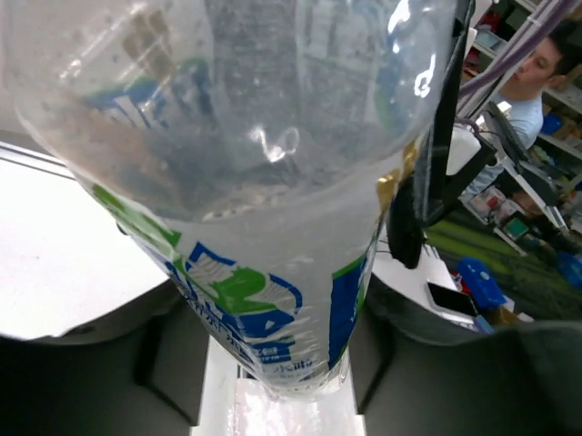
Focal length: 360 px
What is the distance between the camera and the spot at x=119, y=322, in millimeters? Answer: 80 mm
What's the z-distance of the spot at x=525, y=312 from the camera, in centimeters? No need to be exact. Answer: 255 cm
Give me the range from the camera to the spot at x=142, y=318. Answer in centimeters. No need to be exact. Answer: 8 cm
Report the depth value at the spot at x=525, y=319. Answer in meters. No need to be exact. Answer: 2.48 m
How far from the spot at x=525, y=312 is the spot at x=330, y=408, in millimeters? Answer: 2601 mm
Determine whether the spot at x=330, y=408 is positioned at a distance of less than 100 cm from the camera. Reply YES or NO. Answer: YES
